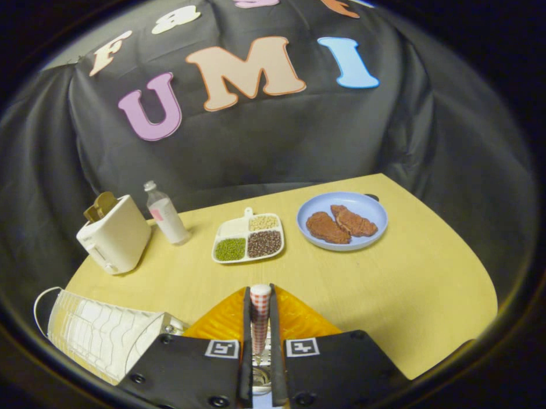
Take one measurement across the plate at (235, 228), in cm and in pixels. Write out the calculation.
Real span ≈ 16.1 cm
Edge pixels: (214, 239), (282, 230)
Apparent span = sqrt((282 - 214)^2 + (239 - 230)^2) = 69 px
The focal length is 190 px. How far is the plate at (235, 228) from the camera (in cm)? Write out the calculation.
Depth = focal length * real span / apparent span = 190 * 16.1 / 69 = 44.3 cm
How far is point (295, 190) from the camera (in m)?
0.571
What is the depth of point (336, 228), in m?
0.371
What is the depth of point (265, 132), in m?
0.611
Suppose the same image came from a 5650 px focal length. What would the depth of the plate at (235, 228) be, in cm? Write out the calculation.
Depth = focal length * real span / apparent span = 5650 * 16.1 / 69 = 1318.3 cm
